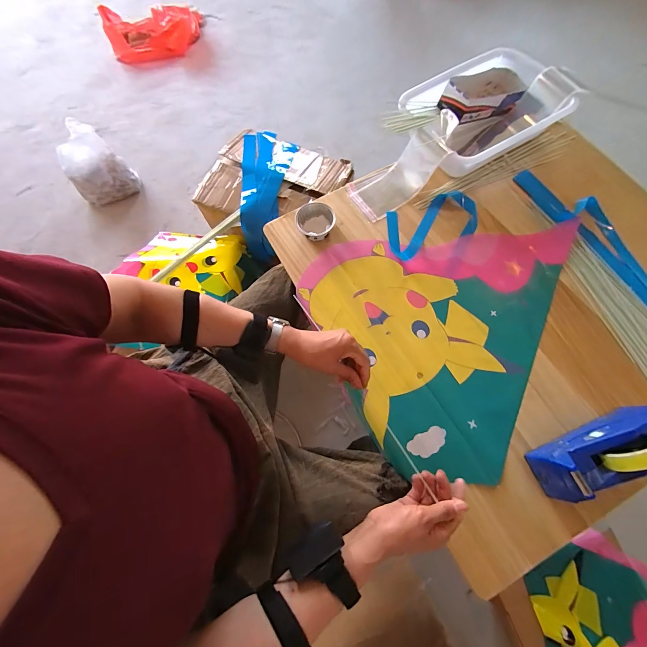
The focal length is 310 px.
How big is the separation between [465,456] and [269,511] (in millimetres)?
333

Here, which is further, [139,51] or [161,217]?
[139,51]

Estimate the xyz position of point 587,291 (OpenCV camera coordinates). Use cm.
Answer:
(53.1, -6.4, 63.3)

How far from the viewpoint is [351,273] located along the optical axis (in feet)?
2.160

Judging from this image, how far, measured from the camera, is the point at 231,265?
97.7 centimetres

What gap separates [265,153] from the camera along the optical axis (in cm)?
103.6

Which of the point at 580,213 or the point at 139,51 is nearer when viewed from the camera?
the point at 580,213

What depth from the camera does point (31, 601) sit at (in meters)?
0.184

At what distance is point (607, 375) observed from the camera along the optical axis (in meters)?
0.576

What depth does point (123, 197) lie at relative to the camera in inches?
56.51

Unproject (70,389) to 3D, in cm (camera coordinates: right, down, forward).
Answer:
(-17.2, 4.5, 21.4)

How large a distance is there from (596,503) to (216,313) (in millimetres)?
652

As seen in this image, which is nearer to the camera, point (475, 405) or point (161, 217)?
point (475, 405)

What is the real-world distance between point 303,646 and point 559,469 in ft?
1.339

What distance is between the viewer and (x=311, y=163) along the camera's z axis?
1.009 meters

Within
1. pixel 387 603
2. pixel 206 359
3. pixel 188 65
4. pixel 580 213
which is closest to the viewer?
pixel 206 359

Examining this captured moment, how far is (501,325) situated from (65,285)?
2.192 ft

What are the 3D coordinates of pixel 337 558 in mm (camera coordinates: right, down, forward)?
(17, 281, 377)

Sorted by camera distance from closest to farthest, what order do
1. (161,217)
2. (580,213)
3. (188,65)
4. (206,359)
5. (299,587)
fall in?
1. (299,587)
2. (206,359)
3. (580,213)
4. (161,217)
5. (188,65)

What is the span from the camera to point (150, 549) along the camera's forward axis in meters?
0.245

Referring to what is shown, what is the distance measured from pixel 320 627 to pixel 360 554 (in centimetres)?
8.4

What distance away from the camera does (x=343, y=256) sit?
672mm

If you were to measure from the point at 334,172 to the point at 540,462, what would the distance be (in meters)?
0.913
